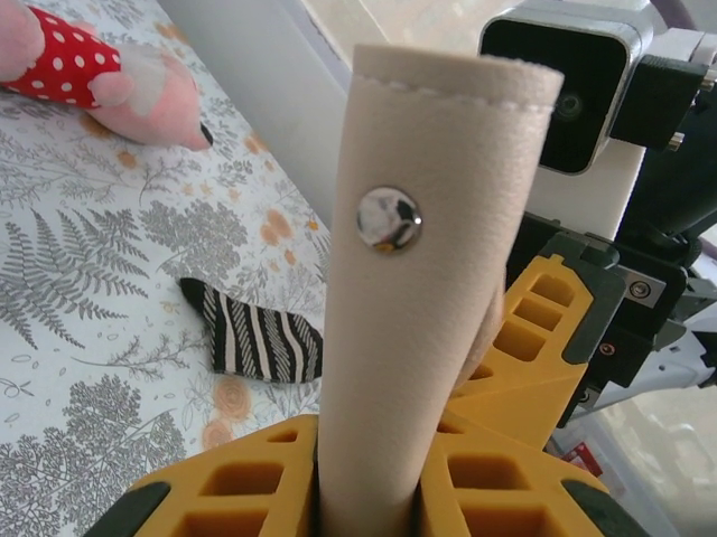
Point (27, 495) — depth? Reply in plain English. Depth: 22.9 cm.
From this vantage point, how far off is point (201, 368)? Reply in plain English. 36.3 cm, roughly.
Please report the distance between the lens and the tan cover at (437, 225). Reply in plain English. Looks like 4.4 cm.
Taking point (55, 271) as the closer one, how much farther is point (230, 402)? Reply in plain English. Point (230, 402) is 6.1 cm farther back.
